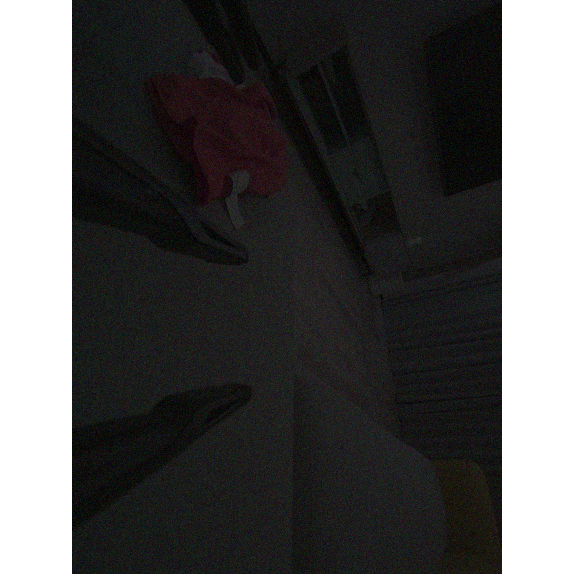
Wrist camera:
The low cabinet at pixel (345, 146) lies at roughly 212 centimetres from the camera.
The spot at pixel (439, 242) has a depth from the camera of 325 centimetres.
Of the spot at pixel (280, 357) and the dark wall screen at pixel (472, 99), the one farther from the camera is the dark wall screen at pixel (472, 99).
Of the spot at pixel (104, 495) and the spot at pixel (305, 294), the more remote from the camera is the spot at pixel (305, 294).
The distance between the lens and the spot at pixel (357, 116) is 220 centimetres.
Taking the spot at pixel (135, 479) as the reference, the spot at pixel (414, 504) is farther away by 88 centimetres.
